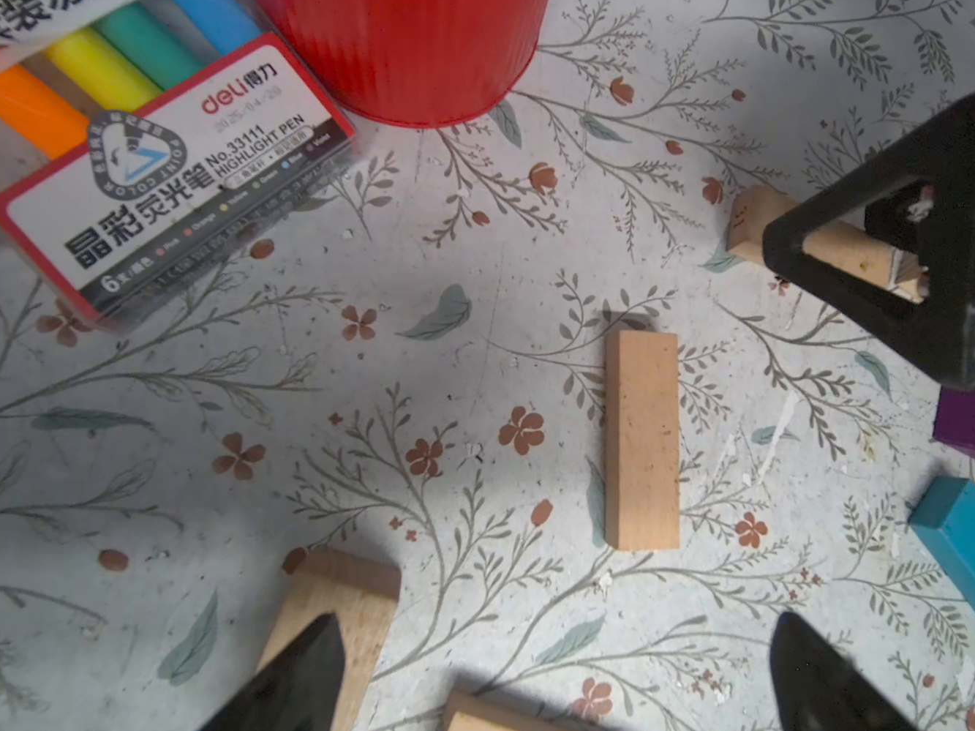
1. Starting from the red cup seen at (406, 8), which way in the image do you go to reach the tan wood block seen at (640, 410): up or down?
down
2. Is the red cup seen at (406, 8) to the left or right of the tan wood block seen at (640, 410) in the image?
left
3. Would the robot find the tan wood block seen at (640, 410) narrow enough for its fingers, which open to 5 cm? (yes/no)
Yes
